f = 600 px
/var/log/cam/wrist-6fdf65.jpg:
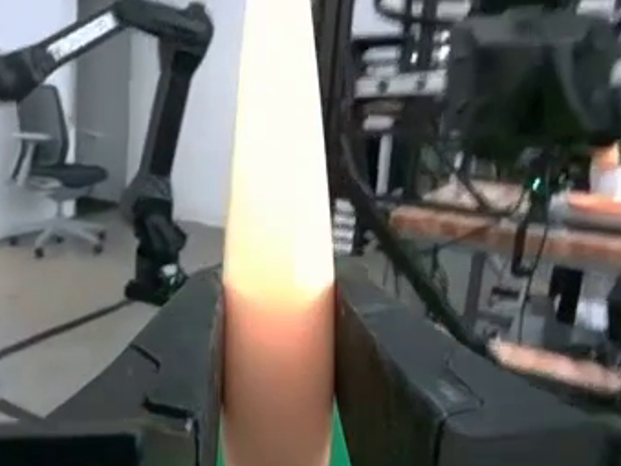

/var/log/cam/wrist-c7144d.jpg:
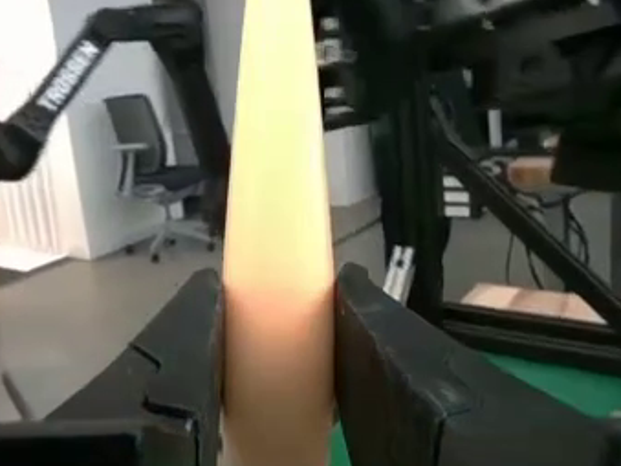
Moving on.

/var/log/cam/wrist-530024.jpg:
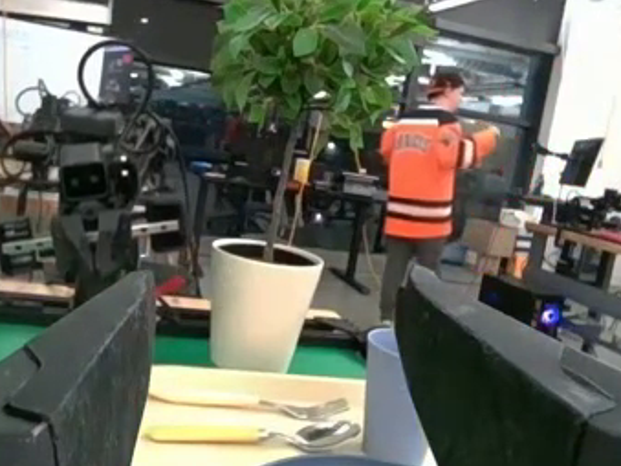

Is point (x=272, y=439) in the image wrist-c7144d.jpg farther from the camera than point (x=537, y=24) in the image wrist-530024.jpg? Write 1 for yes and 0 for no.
0
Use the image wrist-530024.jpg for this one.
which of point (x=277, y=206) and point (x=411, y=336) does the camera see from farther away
point (x=277, y=206)
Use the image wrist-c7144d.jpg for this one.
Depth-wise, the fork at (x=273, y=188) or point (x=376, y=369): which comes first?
point (x=376, y=369)
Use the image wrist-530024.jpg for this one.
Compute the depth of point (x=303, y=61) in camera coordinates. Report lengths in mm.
538
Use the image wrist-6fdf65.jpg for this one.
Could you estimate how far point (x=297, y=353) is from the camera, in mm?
96
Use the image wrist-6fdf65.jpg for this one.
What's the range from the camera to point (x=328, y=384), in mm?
98
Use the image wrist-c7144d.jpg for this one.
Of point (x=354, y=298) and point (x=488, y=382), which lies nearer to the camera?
point (x=488, y=382)
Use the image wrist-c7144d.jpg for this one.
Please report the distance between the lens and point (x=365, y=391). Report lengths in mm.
86
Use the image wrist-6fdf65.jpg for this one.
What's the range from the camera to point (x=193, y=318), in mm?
81
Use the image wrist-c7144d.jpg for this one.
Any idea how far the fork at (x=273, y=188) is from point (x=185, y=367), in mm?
46
